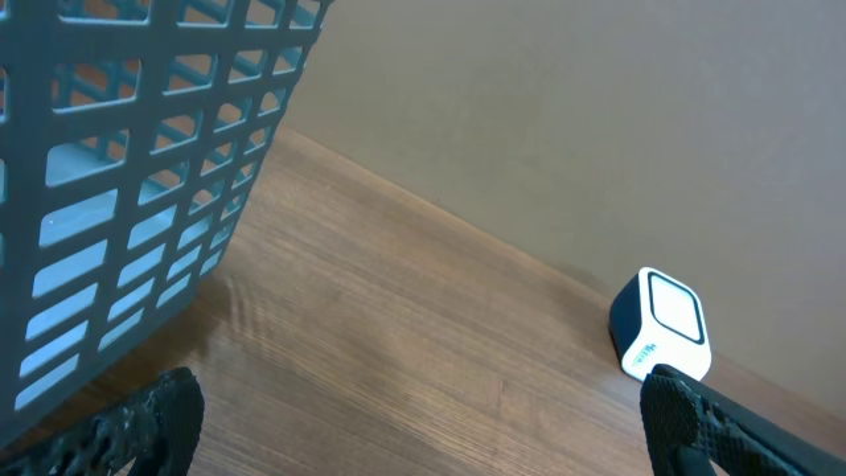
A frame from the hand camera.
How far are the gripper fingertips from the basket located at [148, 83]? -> About 0.120 meters.
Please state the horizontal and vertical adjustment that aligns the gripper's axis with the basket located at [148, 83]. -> 0.083 meters to the left; 0.058 meters up.
